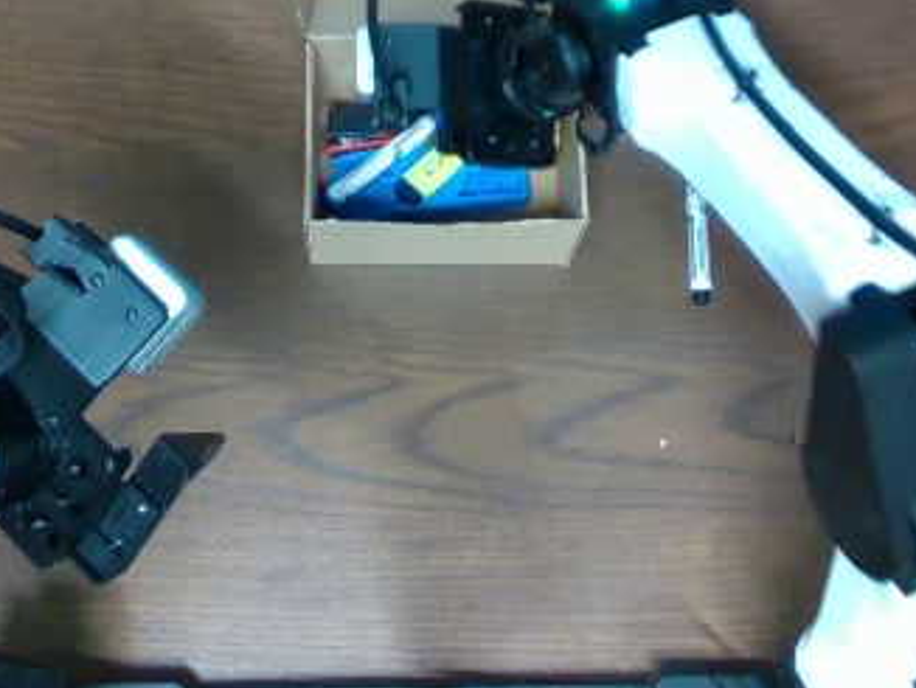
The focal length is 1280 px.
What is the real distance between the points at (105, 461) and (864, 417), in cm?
28.5
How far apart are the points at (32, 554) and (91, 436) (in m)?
0.062
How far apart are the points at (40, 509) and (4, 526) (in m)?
0.022
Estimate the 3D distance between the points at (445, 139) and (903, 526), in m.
0.382
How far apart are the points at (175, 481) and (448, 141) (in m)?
0.335
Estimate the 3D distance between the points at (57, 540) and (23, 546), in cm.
1.9
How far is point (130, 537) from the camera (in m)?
0.521
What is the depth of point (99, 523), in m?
0.528
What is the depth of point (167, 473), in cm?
51.7
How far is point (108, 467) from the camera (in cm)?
49.6
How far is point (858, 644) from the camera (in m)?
0.614
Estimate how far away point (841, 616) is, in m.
0.620
